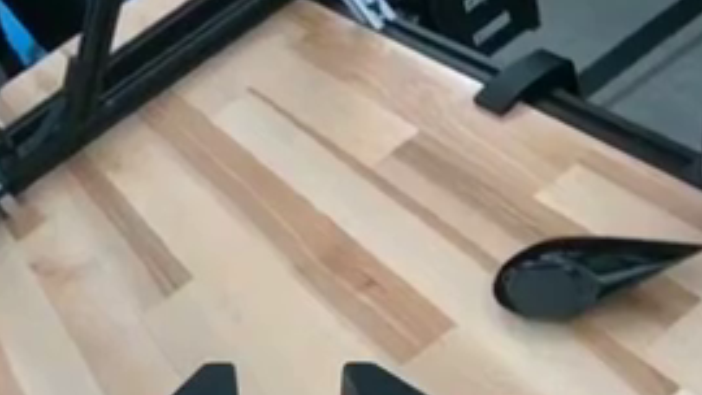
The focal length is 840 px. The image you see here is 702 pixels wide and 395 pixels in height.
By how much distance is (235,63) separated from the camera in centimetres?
70.7

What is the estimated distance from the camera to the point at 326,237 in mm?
528

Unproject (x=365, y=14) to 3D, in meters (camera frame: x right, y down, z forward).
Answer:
(0.008, -0.142, 0.678)

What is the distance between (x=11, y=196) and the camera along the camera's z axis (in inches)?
26.07

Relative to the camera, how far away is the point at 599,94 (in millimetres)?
1793

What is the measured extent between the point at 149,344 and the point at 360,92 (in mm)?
241

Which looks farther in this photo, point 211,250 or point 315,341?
point 211,250

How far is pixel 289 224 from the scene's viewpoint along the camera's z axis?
54.6cm

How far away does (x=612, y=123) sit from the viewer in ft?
1.731

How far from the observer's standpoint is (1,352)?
53.9cm

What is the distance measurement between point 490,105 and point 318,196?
0.404 ft

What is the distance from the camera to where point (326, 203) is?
0.550m

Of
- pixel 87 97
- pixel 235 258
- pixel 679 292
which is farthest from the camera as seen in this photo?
pixel 87 97

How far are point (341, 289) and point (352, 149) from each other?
0.122 meters

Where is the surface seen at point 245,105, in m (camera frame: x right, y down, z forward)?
(-0.084, -0.071, 0.659)

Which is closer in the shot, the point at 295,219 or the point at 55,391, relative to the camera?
the point at 55,391

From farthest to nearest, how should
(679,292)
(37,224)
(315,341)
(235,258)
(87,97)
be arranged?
(87,97) > (37,224) > (235,258) > (315,341) > (679,292)

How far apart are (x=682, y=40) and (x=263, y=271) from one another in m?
1.548

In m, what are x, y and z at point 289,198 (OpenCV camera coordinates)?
(-0.042, 0.001, 0.564)

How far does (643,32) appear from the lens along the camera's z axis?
1.881m

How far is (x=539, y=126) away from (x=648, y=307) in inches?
5.95

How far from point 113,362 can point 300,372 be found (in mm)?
127

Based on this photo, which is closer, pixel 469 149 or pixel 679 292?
pixel 679 292
